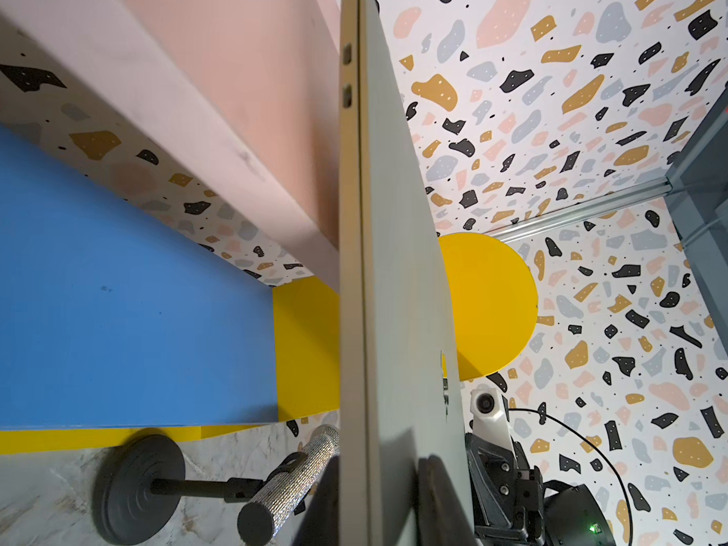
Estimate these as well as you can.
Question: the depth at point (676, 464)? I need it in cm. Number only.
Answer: 60.5

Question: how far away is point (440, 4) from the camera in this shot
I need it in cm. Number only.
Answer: 34.4

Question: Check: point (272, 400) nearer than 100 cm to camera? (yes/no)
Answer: Yes.

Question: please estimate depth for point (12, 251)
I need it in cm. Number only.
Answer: 25.9

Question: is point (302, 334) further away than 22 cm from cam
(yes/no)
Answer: Yes.

